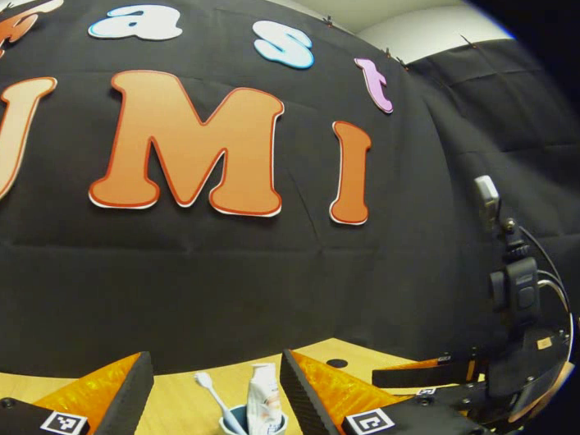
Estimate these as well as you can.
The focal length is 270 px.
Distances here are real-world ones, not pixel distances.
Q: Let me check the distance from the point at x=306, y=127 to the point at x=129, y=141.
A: around 16.5 inches
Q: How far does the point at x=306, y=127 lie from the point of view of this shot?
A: around 25.0 inches
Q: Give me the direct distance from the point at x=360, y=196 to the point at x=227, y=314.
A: around 20.2 inches
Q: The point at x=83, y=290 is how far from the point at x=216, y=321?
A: around 11.1 inches
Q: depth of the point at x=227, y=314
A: around 20.0 inches
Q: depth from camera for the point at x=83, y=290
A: around 13.2 inches
